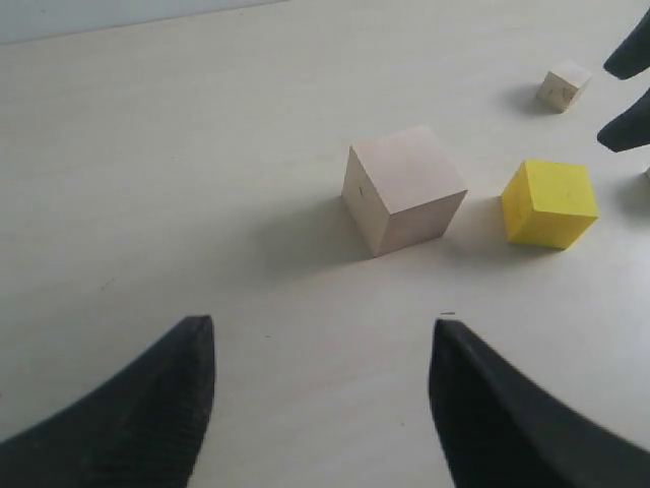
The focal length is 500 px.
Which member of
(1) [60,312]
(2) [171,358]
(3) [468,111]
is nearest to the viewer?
(2) [171,358]

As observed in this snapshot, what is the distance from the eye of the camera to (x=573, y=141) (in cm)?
58.2

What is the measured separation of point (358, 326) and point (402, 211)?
109mm

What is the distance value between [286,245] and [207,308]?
94mm

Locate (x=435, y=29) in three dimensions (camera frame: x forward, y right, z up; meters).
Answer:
(0.674, 0.151, 0.257)

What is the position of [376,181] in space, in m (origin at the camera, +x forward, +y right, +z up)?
(0.429, 0.046, 0.035)

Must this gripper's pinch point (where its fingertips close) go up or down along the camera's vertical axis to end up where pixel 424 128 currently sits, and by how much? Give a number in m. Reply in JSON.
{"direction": "up", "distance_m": 0.119}

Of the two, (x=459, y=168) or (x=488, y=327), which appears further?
(x=459, y=168)

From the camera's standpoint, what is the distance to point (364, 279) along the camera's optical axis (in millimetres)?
465

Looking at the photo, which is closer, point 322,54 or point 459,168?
point 459,168

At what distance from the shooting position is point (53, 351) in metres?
0.407

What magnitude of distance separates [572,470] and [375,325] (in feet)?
1.255

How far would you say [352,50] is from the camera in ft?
2.098

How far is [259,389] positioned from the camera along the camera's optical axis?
403 mm

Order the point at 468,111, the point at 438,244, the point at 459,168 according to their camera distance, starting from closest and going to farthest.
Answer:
the point at 438,244, the point at 459,168, the point at 468,111

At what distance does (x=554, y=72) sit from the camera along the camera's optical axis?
59.1cm

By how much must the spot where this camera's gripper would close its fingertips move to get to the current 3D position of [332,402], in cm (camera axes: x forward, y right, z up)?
(28.3, 0.7, -11.3)

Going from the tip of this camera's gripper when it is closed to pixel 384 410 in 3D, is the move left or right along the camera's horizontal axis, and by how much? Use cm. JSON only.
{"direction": "right", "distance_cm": 4.8}

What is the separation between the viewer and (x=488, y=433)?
8.6 cm

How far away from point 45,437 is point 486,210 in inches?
19.61

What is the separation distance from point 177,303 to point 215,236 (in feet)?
0.243

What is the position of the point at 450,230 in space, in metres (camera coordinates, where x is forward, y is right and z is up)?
(0.502, 0.128, -0.009)

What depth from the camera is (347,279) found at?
1.520 feet

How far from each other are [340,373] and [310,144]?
0.822ft

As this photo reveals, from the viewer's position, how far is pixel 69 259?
1.482 ft

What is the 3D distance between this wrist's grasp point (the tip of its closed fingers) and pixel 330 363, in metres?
0.312

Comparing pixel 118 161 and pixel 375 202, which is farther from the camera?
pixel 118 161
